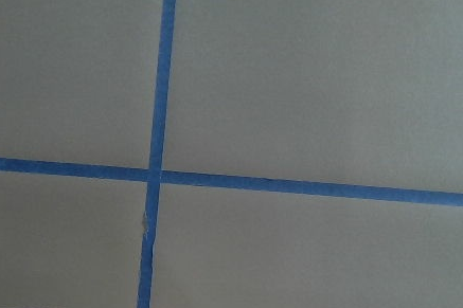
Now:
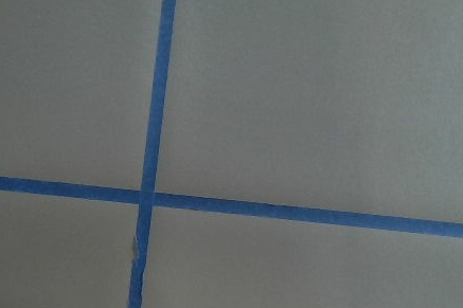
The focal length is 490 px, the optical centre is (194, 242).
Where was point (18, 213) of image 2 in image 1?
[35, 192]
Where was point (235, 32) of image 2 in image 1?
[233, 17]
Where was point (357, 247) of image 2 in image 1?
[350, 216]
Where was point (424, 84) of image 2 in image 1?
[410, 62]
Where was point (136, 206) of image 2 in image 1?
[144, 184]
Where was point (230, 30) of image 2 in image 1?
[228, 15]
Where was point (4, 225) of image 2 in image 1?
[22, 205]
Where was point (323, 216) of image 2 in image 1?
[319, 188]
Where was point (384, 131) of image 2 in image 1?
[373, 108]
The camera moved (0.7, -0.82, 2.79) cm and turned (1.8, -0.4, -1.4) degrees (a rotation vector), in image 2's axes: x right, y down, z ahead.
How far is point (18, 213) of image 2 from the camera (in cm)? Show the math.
In image 1: (35, 192)
Lens distortion: small
Without the rotation = (35, 192) rotated by (-1.8, 0.4, 1.4) degrees = (40, 204)
Shift in x = 40 - 18 = 22 px
Pixels from centre = 40 - 194 = -154 px
Depth = (focal length · move right - pixels from centre · move ahead) / shift = (490 · 0.7 - (-154) · 2.79) / 22 = (343 - (-429.66)) / 22 = 772.66 / 22 = 35.1 cm
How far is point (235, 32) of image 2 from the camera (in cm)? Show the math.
In image 1: (233, 17)
Lens distortion: small
Without the rotation = (233, 17) rotated by (-1.8, 0.4, 1.4) degrees = (241, 36)
Shift in x = 241 - 235 = 6 px, too small to triangulate
Estimated depth ≈ 36.0 cm
